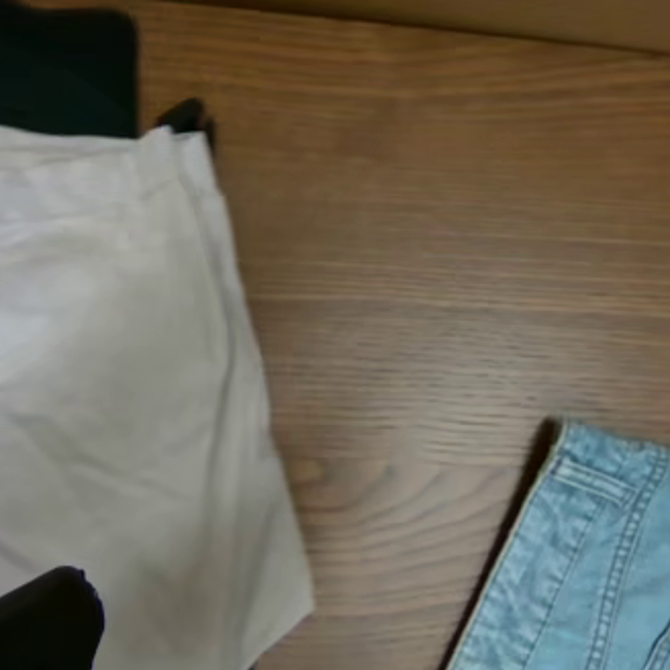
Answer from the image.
Input: Against the beige garment located at (3,395), is the denim located at (650,519) positioned right or left in this shot?
Output: right
Input: For moving the denim located at (650,519) to the beige garment located at (3,395), state the direction in the image: up or down.
Output: up
